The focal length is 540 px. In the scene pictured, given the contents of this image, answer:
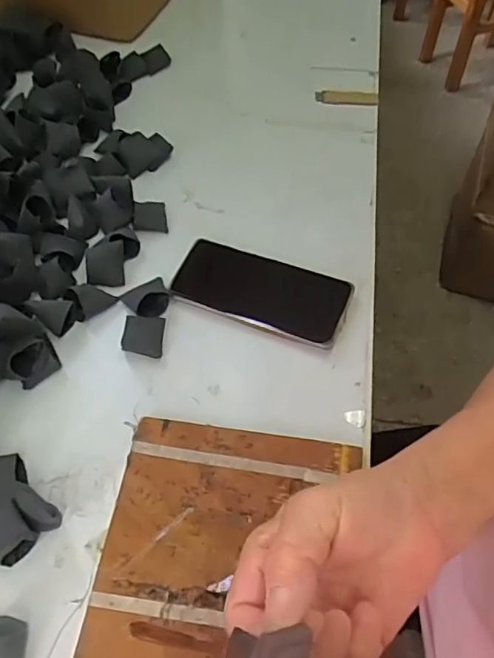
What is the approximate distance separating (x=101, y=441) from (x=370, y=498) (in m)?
0.260

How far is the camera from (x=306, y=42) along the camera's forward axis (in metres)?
0.746

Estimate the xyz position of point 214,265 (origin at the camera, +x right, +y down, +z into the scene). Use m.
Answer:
(-0.031, -0.060, 0.520)

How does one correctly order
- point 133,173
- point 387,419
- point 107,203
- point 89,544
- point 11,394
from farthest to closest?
point 387,419, point 133,173, point 107,203, point 11,394, point 89,544

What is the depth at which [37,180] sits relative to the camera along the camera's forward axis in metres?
0.561

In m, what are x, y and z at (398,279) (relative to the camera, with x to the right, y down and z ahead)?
(0.414, -0.133, 1.490)

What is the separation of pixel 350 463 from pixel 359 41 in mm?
611

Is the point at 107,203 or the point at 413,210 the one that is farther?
the point at 413,210

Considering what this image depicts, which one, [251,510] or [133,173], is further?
[133,173]

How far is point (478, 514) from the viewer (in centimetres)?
26.6

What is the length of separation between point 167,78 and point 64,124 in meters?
0.181

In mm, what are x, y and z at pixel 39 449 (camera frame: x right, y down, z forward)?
(-165, 96, 432)

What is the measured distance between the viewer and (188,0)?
2.531 feet

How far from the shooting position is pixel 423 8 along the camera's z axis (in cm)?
218.5

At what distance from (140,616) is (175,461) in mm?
108

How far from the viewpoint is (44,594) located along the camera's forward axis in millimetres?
375

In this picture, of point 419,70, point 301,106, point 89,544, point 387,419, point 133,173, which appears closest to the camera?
point 89,544

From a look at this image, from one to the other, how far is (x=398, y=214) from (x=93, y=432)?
1.401 meters

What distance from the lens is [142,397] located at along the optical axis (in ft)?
1.512

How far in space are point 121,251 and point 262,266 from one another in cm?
13.5

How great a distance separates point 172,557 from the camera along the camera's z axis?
1.231ft

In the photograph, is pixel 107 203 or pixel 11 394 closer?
pixel 11 394

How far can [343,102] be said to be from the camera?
680 millimetres
